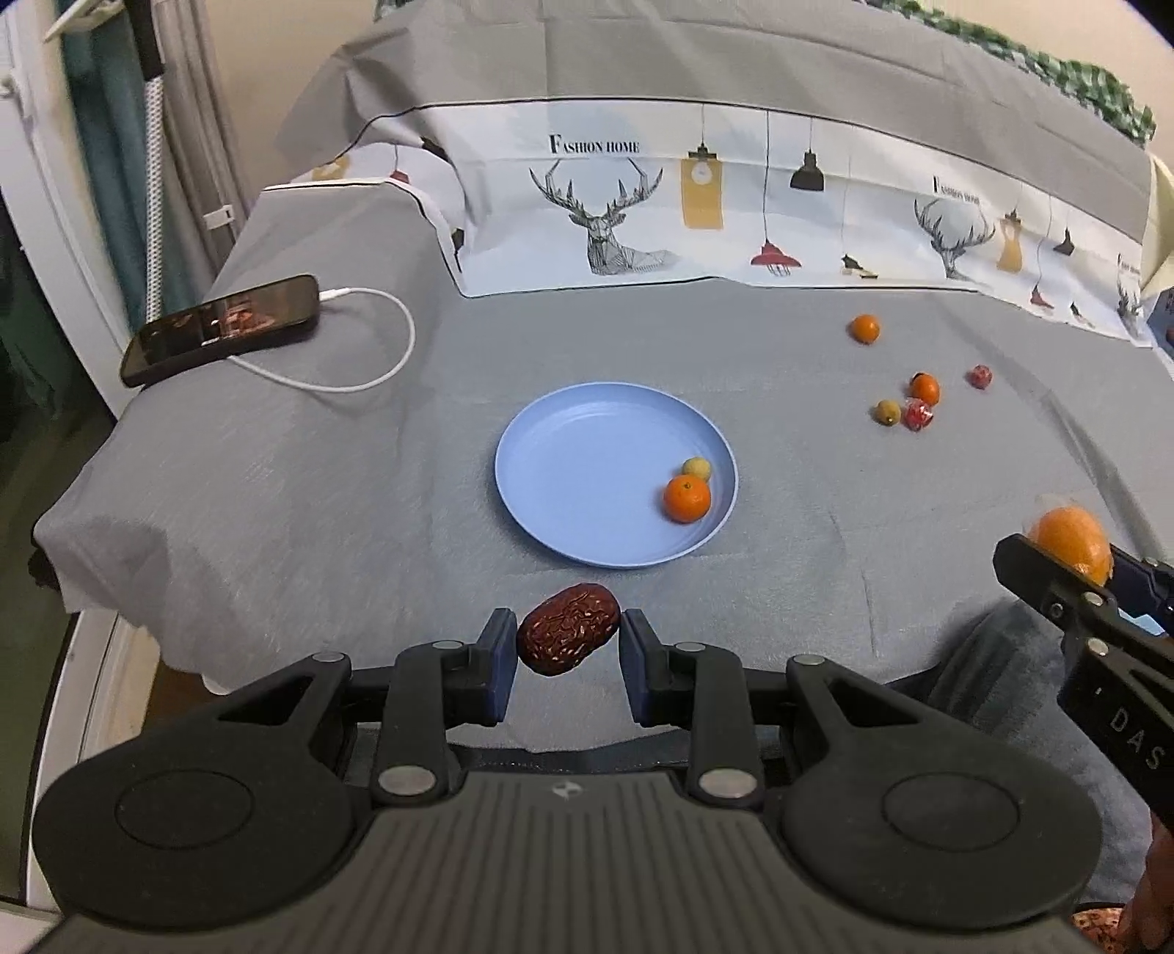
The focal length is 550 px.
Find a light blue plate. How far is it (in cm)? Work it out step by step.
Pixel: (585, 465)
Edge pixels: (495, 475), (737, 475)
Size in pixels = 737 − 495 = 242 px
Actual size ≈ 20.1 cm
Distance from the camera = focal length × actual size ÷ size in pixels = 550 × 20.1 ÷ 242 = 45.7 cm
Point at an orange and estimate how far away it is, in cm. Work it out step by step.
Pixel: (687, 494)
Edge pixels: (663, 499), (710, 499)
Size in pixels = 710 − 663 = 47 px
Actual size ≈ 3.8 cm
Distance from the camera = focal length × actual size ÷ size in pixels = 550 × 3.8 ÷ 47 = 44.5 cm
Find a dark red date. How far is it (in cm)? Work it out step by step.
Pixel: (577, 621)
Edge pixels: (546, 600), (588, 654)
Size in pixels = √((588 − 546)² + (654 − 600)²) = 68 px
Actual size ≈ 1.8 cm
Distance from the camera = focal length × actual size ÷ size in pixels = 550 × 1.8 ÷ 68 = 14.6 cm
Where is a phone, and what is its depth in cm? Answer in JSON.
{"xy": [279, 312], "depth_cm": 33.8}
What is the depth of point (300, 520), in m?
0.295
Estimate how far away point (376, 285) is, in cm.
42.9
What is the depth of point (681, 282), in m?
0.671
